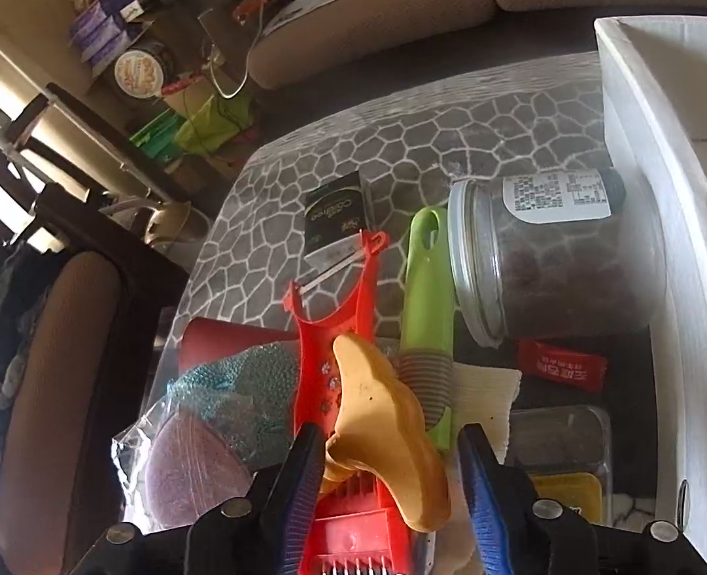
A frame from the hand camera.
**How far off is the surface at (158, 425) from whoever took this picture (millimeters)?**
roughly 171 mm

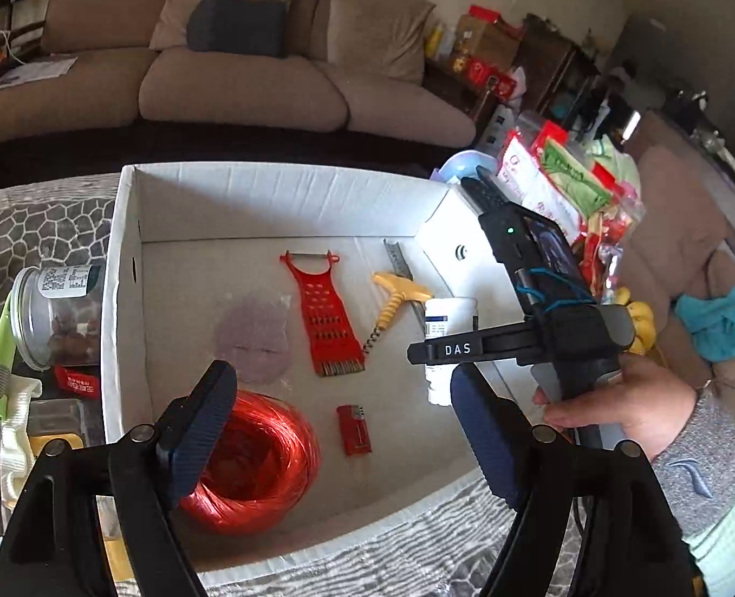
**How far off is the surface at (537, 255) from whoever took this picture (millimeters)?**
roughly 169 mm

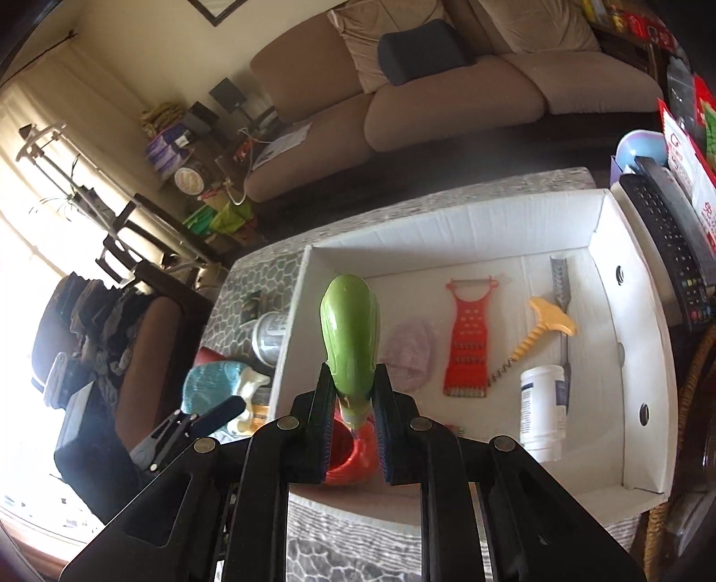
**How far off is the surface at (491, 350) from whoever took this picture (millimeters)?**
roughly 279 mm

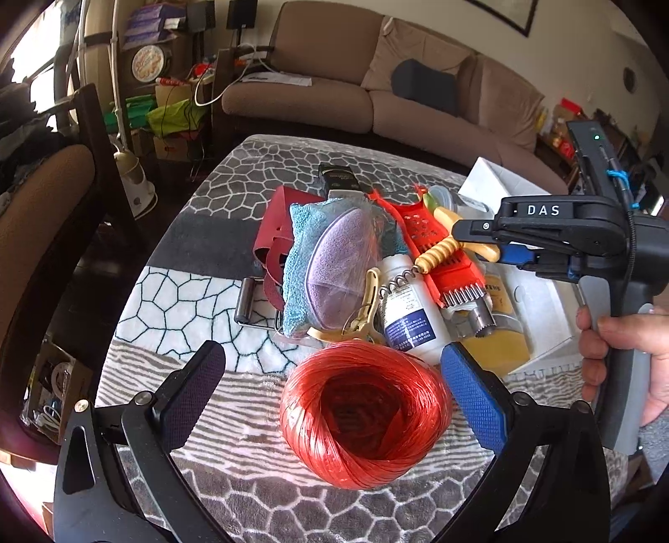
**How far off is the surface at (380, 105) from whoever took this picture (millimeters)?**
roughly 883 mm

